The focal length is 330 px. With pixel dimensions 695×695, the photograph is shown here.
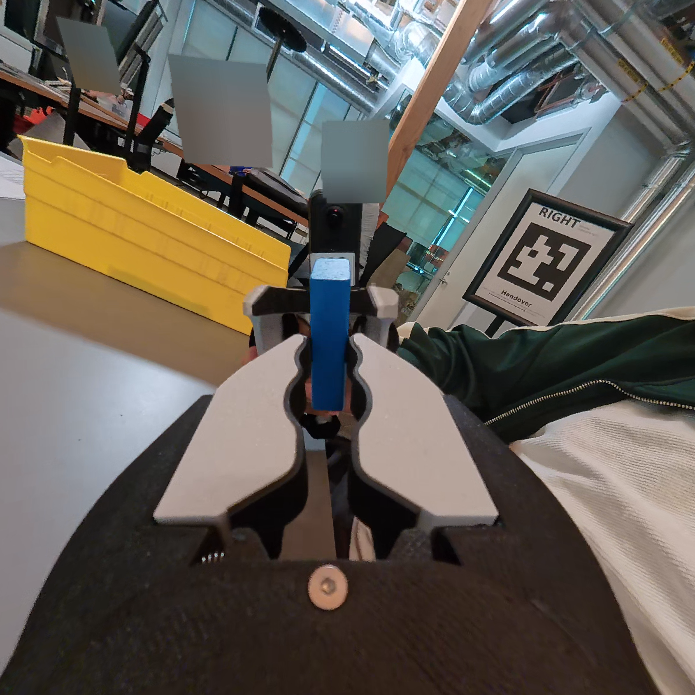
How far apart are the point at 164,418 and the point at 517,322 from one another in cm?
90.8

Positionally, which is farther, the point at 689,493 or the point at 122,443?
the point at 689,493

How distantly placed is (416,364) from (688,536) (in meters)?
0.272

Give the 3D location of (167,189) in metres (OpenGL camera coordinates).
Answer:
(-0.284, 0.243, -0.518)

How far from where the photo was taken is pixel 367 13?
364.9cm

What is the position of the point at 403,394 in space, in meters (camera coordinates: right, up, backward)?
(0.016, -0.014, -0.094)

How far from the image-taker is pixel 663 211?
8.017 ft

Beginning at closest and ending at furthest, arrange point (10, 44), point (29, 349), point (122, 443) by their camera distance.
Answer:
point (122, 443) < point (29, 349) < point (10, 44)

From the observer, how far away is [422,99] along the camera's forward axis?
2.596 metres

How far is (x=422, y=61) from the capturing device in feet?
11.292

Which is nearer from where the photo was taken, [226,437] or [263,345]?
[226,437]

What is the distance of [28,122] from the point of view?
288.3 centimetres

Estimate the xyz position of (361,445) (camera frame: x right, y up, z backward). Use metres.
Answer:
(0.003, -0.024, -0.077)

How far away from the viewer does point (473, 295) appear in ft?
3.146

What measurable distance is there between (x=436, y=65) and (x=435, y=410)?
3223 mm

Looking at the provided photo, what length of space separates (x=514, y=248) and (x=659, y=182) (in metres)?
2.592

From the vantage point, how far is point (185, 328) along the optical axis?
0.368 meters

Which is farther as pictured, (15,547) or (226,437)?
(15,547)

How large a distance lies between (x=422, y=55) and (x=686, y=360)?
4.164 meters

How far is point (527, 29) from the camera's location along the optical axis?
2310 mm

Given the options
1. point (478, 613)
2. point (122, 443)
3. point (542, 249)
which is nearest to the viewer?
point (478, 613)

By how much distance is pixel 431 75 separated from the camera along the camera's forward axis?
8.322 ft

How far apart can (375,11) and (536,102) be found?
1902mm
